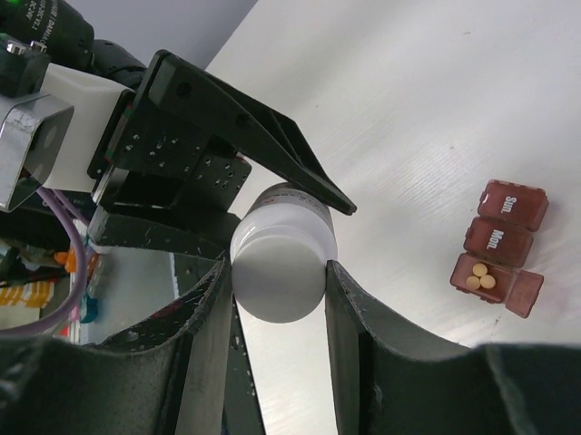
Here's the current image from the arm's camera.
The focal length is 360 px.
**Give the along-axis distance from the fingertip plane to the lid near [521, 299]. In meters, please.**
0.022 m.

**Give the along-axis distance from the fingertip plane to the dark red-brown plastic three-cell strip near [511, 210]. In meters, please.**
0.086 m.

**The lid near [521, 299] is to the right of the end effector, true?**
Yes

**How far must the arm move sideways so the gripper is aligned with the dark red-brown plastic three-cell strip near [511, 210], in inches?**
6.4 in right, more or less.

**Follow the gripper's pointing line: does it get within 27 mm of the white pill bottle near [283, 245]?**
Yes

